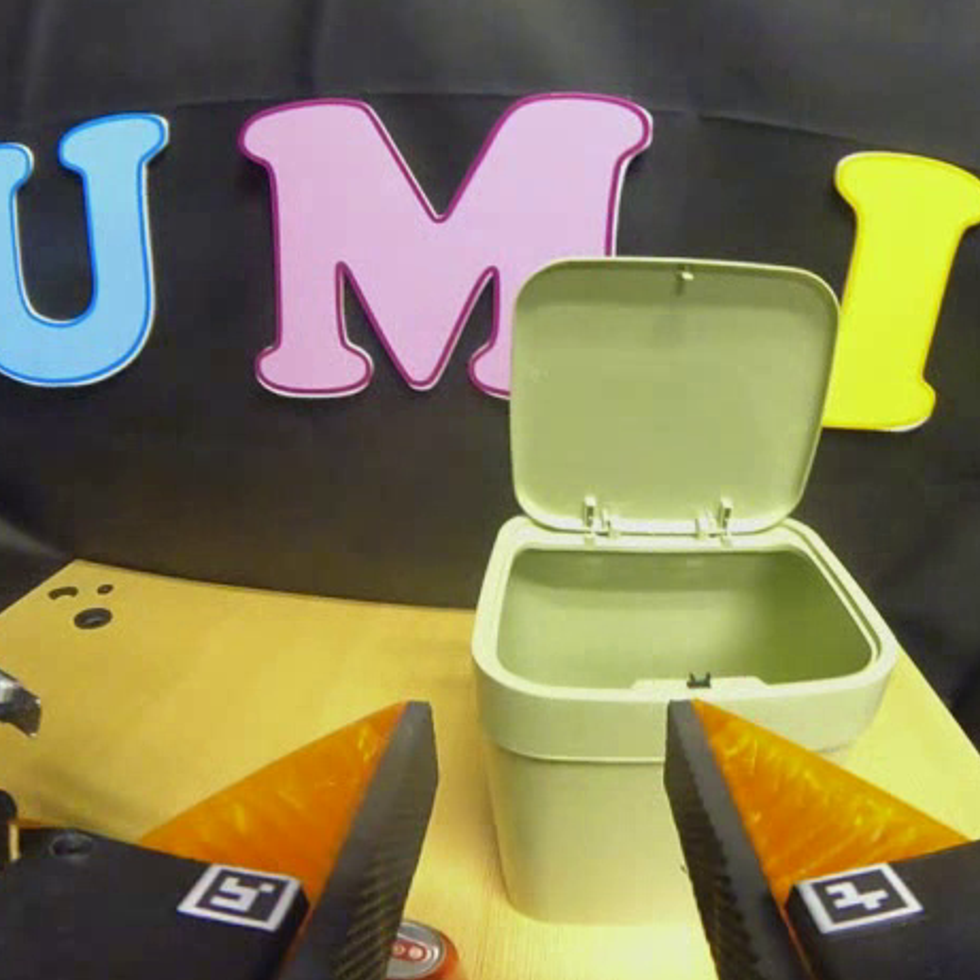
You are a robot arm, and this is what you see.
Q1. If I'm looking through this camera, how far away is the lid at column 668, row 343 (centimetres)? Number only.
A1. 38.8

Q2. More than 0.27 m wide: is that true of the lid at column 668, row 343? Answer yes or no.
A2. no

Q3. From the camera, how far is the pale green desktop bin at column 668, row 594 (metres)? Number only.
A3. 0.476

